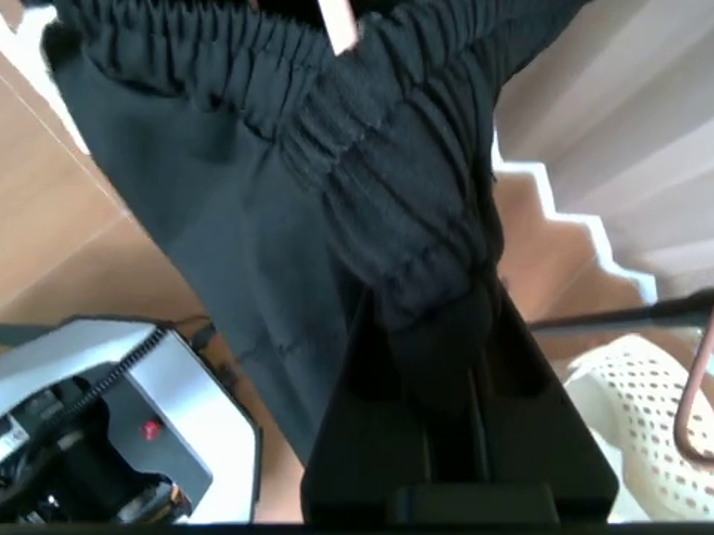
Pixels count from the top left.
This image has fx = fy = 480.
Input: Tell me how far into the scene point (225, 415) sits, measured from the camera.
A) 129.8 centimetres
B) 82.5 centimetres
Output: B) 82.5 centimetres
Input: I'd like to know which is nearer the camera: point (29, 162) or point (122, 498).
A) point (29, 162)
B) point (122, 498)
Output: B) point (122, 498)
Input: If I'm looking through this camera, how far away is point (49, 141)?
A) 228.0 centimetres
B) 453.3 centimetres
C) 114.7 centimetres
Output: C) 114.7 centimetres
